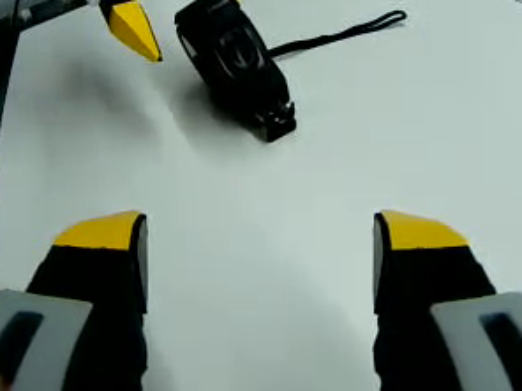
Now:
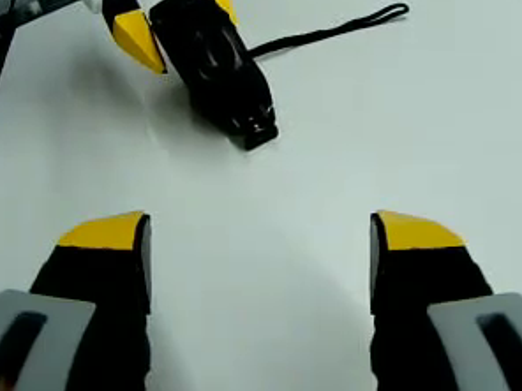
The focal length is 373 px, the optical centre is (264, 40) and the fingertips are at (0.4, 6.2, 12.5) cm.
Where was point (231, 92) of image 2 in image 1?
[252, 91]
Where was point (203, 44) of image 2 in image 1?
[232, 45]
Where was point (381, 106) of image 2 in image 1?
[386, 103]
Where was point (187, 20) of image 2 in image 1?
[213, 24]
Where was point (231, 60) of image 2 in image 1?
[256, 60]
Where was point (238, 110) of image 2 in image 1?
[260, 106]
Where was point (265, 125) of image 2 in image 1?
[285, 118]
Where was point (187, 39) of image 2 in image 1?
[213, 41]
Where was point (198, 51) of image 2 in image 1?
[227, 52]
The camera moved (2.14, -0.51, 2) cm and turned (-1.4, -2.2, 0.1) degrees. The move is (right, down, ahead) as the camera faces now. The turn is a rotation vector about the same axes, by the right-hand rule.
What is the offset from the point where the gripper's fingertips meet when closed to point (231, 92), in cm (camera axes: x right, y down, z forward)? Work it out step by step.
Match in image 1: (252, 91)
Lens distortion: small
Without the rotation = (252, 91) rotated by (1.4, 2.2, -0.1) degrees = (266, 82)
Disparity in x = 266 - 231 = 35 px
Pixels from centre = 266 - 264 = 2 px
Depth = (focal length * move right - pixels from centre * move ahead) / disparity = (373 * 2.14 - 2 * 2) / 35 = (798.22 - 4) / 35 = 794.22 / 35 = 22.7 cm
Right of the camera = (x - centre x) * depth / focal length = (231 - 264) * 22.7 / 373 = -2.0 cm
Down from the camera = (y - centre y) * depth / focal length = (92 - 40) * 22.7 / 373 = 3.2 cm
Offset = (right, down, depth) - fingertips = (-2.0, 3.2, 22.7) - (0.4, 6.2, 12.5) = (-2.4, -3.0, 10.2) cm
If I closed now, would that point be between the fingertips? no
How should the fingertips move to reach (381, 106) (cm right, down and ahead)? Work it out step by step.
Match in image 1: (386, 103)
Lens distortion: small
Without the rotation = (386, 103) rotated by (1.4, 2.2, -0.1) degrees = (402, 94)
Disparity in x = 402 - 381 = 21 px
Pixels from centre = 402 - 264 = 138 px
Depth = (focal length * move right - pixels from centre * move ahead) / disparity = (373 * 2.14 - 138 * 2) / 21 = (798.22 - 276) / 21 = 522.22 / 21 = 24.9 cm
Right of the camera ~ 8.2 cm
Down from the camera ~ 4.6 cm
Offset = (right, down, depth) - fingertips = (8.2, 4.6, 24.9) - (0.4, 6.2, 12.5) = (7.8, -1.6, 12.4) cm
If I closed now, would that point be between the fingertips? no
